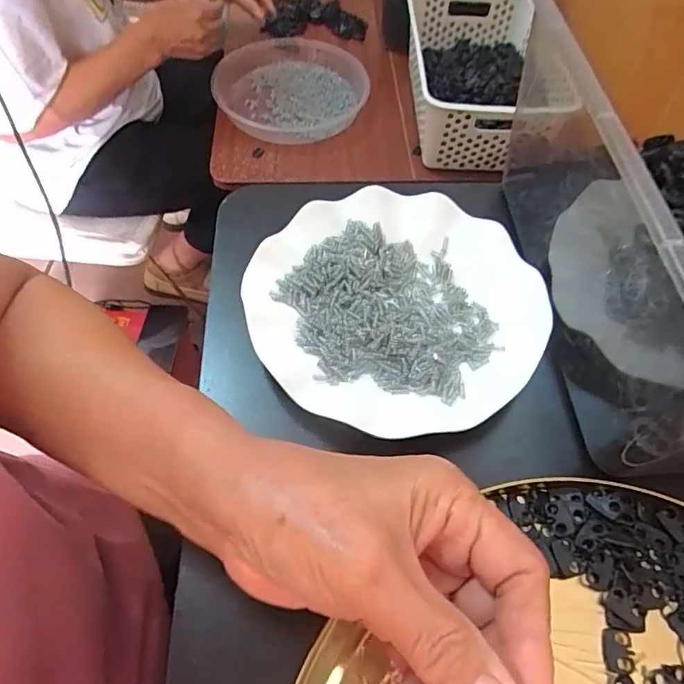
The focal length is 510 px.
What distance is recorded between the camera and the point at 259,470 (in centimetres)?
18.6

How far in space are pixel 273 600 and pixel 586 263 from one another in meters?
0.285

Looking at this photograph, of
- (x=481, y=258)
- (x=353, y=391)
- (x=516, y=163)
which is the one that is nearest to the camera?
(x=353, y=391)

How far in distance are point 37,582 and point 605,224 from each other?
39.1 cm

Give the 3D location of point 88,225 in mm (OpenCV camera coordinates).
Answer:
(-427, -197, 877)

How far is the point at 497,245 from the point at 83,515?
0.338 m

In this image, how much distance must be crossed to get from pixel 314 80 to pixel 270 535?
0.842 meters

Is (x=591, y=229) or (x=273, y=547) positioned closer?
(x=273, y=547)

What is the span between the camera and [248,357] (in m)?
0.305

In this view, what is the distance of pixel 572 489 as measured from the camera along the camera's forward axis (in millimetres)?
276

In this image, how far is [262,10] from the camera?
0.886m

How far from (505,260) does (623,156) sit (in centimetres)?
13.2

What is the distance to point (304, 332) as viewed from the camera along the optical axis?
0.315 m

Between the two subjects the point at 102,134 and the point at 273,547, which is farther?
the point at 102,134

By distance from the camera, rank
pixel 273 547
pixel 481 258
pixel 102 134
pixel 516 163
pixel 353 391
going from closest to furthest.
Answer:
pixel 273 547 → pixel 353 391 → pixel 481 258 → pixel 516 163 → pixel 102 134

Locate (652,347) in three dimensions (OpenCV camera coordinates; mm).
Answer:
(183, 3, 293)

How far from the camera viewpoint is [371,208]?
0.360 meters

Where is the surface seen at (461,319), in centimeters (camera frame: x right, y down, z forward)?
(7.9, -1.5, 33.0)

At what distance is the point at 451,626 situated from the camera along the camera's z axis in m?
0.156

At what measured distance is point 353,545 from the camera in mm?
162

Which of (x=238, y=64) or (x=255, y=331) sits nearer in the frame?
(x=255, y=331)

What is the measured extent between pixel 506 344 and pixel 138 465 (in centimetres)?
21.6

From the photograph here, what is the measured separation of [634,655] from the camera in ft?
0.774
